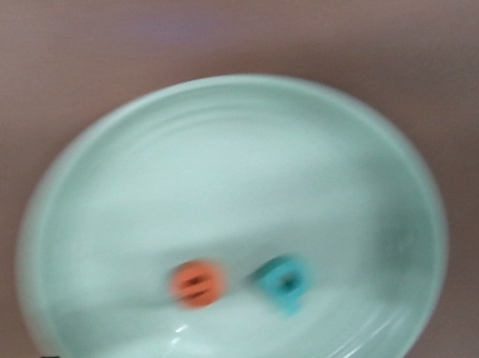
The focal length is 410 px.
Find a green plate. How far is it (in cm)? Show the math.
Location: (123, 187)
Edge pixels: (16, 256), (445, 256)
Apparent size = 445 − 16 = 429 px
True size ≈ 21.4 cm
Distance from the camera = focal length × true size / apparent size = 410 × 21.4 / 429 = 20.5 cm
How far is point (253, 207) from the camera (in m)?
0.202
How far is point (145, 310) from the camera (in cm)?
22.4
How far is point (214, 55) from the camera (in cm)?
17.7
